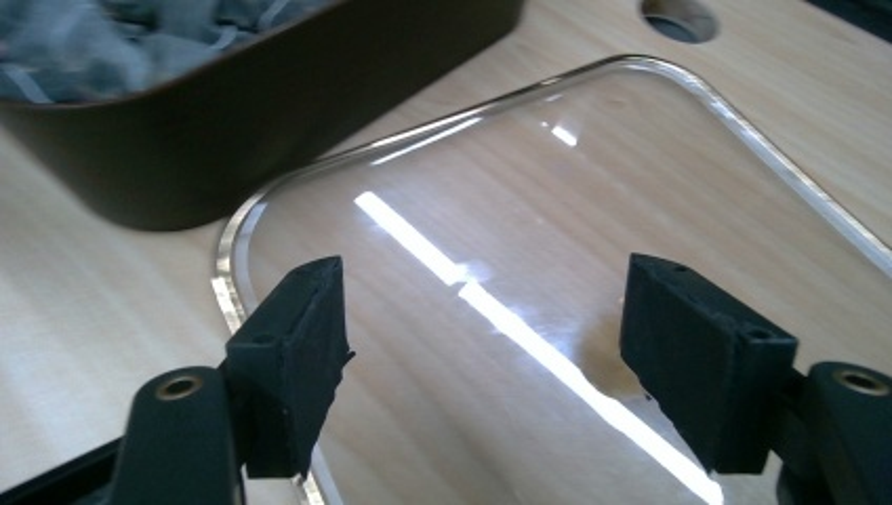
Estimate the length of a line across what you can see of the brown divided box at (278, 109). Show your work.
Real size ≈ 18.8 cm
Endpoints: (57, 176), (480, 49)
Size in pixels = sqrt((480 - 57)^2 + (176 - 49)^2) = 442 px
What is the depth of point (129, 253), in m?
0.169
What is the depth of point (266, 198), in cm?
18.5
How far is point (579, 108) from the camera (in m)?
0.230
